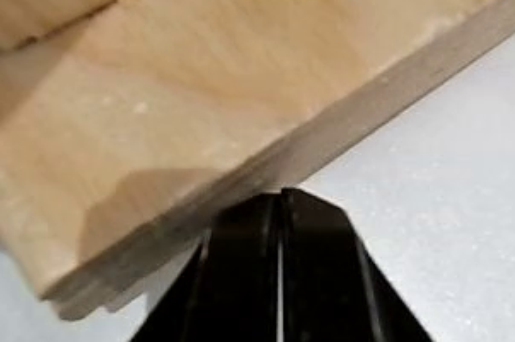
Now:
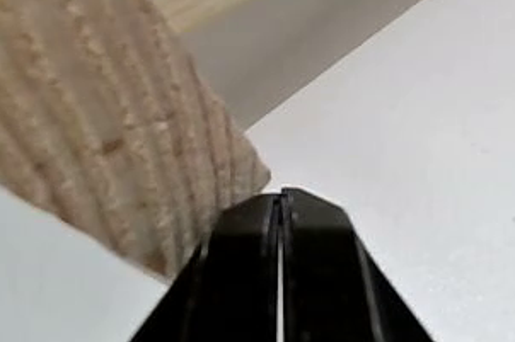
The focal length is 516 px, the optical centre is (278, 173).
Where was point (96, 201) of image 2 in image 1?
moved
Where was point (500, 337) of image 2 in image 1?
out of view
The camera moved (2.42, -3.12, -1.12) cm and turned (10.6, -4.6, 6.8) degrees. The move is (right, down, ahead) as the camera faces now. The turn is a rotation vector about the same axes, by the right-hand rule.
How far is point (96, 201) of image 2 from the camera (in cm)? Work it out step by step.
In image 1: it moved, so can't triangulate
Depth ≈ 7.6 cm
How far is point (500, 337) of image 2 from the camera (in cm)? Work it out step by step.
In image 1: out of view, so can't triangulate
Depth ≈ 11.4 cm
